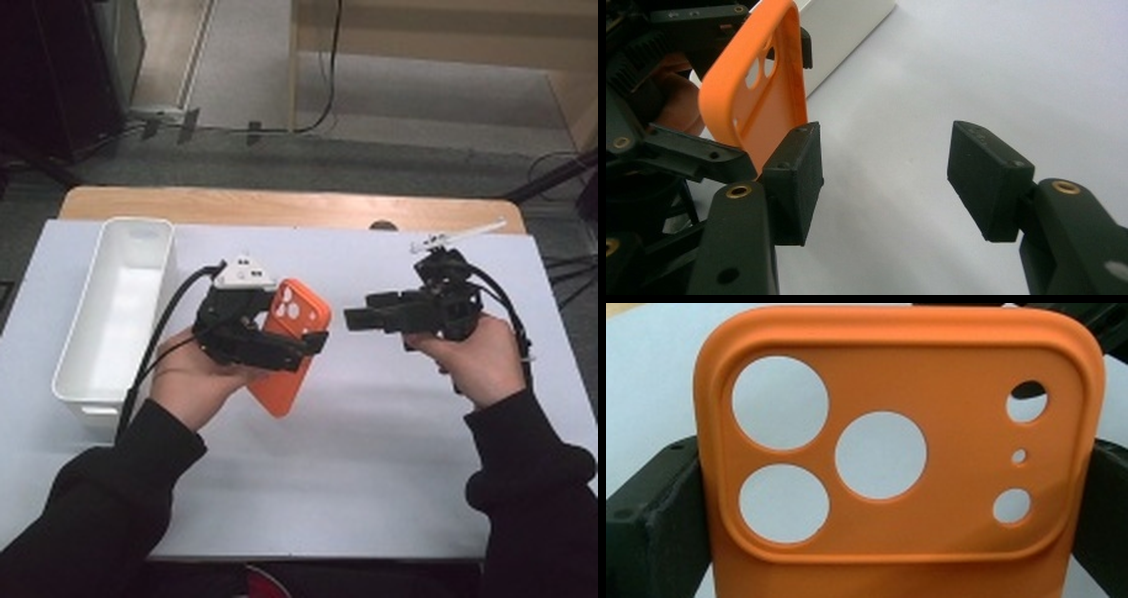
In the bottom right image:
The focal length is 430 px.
### I'd like the distance from the camera to the case seen at (x=899, y=511). [millimeters]
76 mm

### What's the depth to pixel (x=1025, y=474)? [millimeters]
78 mm

### Tell me how far into the scene pixel (x=692, y=474) sits, measured from the camera. [millimeters]
73 mm

### From this vantage point, how far off is pixel (x=687, y=575)? [millimeters]
72 mm

### I'd like the distance from the camera to pixel (x=911, y=395). [millimeters]
72 mm

### Tell me the distance from the viewpoint to pixel (x=1035, y=331). [millimeters]
70 mm

### Could you estimate how far pixel (x=745, y=545) is from the camera? [millimeters]
76 mm

